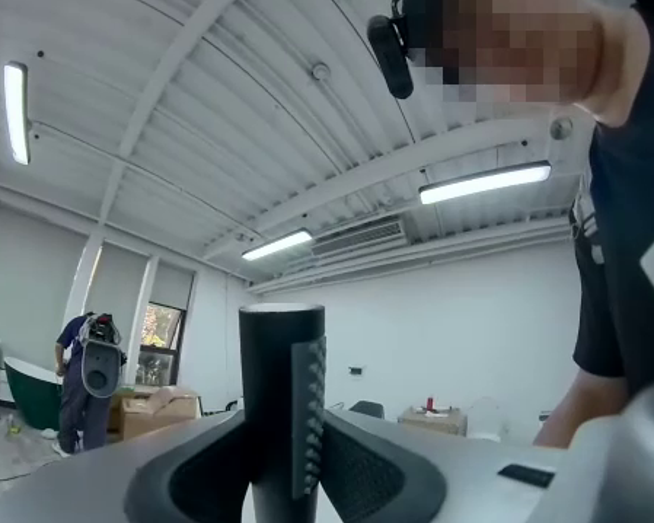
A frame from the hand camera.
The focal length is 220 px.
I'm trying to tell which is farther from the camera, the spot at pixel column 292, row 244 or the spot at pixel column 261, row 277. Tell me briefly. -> The spot at pixel column 261, row 277 is the more distant one.
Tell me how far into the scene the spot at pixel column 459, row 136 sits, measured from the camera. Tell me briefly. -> Somewhere near 1.64 m.
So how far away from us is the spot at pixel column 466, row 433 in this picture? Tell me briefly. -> The spot at pixel column 466, row 433 sits about 1.86 m away.
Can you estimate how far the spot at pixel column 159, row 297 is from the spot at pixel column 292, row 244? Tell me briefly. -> They're about 2.39 m apart.
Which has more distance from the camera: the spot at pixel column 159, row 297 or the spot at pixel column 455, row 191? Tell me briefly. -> That would be the spot at pixel column 159, row 297.
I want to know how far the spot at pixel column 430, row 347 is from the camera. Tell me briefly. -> It's 2.61 m away.
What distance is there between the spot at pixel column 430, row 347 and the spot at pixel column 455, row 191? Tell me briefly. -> Around 1.85 m.
